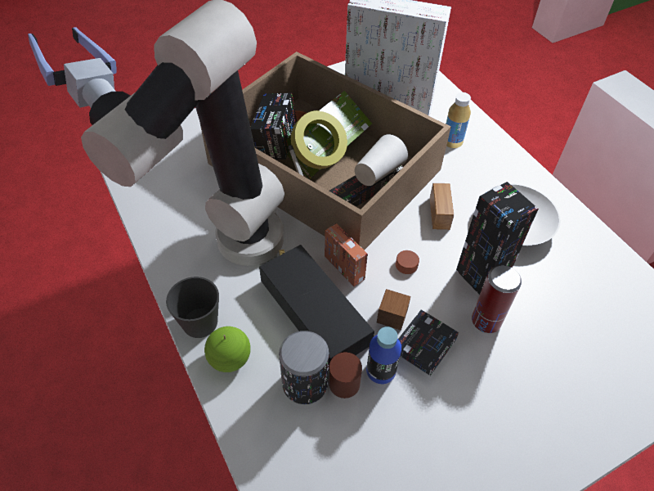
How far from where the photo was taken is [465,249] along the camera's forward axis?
103.7 cm

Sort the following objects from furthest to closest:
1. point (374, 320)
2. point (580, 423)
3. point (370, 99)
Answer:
point (370, 99)
point (374, 320)
point (580, 423)

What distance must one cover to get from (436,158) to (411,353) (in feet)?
1.420

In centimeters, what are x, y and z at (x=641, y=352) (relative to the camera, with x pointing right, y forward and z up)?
(53.3, 99.6, -18.1)

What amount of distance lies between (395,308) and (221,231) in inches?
13.32

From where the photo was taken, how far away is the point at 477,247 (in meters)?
1.002

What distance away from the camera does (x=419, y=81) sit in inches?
48.80

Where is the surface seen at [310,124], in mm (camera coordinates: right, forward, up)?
(-34, 1189, 244)

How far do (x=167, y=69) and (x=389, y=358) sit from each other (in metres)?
0.522

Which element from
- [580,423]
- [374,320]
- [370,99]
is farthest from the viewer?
[370,99]

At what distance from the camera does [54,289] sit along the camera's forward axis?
2043 millimetres

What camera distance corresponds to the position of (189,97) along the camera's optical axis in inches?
32.22

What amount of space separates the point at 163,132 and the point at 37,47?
310 millimetres

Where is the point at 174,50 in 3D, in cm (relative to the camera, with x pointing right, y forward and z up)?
(-20.2, 77.8, 25.8)

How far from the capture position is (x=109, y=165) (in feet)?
2.765

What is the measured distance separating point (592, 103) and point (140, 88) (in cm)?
172.9

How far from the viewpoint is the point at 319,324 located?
3.175 feet

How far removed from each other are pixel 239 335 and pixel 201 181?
42.4cm

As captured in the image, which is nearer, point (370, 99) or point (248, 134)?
point (248, 134)

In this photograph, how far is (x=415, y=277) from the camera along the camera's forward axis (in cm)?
108.5

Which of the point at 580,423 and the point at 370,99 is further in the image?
the point at 370,99

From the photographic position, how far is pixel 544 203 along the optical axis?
1.170 m
